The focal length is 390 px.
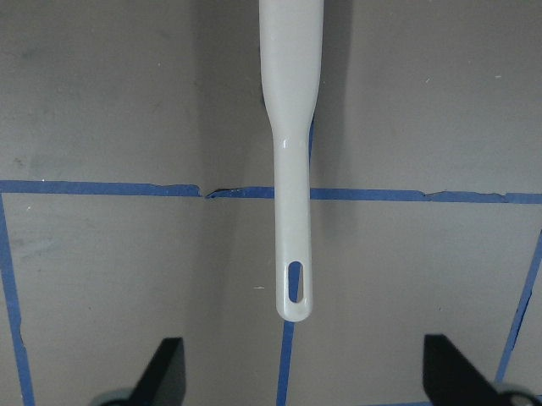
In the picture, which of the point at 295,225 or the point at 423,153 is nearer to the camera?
the point at 295,225

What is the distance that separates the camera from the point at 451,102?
1.037 feet

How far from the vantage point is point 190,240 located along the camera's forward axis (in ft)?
1.073

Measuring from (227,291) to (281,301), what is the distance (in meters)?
0.103

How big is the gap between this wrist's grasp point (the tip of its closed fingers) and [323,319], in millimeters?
219

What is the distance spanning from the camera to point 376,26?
0.289 metres

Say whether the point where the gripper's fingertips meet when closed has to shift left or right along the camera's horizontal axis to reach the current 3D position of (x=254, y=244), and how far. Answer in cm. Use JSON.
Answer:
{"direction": "left", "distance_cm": 2.9}

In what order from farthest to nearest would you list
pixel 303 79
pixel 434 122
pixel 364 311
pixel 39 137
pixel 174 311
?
pixel 364 311 → pixel 174 311 → pixel 434 122 → pixel 39 137 → pixel 303 79

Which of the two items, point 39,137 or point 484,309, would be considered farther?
point 484,309

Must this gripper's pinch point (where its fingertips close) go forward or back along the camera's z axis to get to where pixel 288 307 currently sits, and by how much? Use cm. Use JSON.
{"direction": "forward", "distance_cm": 9.7}

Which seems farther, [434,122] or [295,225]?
[434,122]

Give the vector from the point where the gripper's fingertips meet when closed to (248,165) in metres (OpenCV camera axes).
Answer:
(-0.033, -0.088, 0.153)

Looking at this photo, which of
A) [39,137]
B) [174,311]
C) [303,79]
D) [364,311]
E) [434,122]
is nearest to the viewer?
[303,79]

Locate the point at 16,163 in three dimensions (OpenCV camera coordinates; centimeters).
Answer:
(-19.3, -2.7, 28.9)

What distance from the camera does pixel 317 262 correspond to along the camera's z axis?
349mm

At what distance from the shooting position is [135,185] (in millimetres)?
306

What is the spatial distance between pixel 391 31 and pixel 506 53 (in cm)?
9.8

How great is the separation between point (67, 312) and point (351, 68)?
1.015 ft

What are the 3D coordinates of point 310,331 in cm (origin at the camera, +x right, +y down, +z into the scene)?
(3.3, 12.5, 37.2)

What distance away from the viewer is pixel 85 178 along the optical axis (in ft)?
0.983

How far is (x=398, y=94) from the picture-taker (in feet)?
1.011

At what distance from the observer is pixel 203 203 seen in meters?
0.318

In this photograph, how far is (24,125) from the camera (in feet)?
0.924

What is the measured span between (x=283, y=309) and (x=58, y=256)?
193mm

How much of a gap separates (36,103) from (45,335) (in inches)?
7.83

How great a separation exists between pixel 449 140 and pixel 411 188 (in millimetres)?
50

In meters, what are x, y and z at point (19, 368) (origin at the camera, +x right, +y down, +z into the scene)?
(-0.229, 0.150, 0.346)
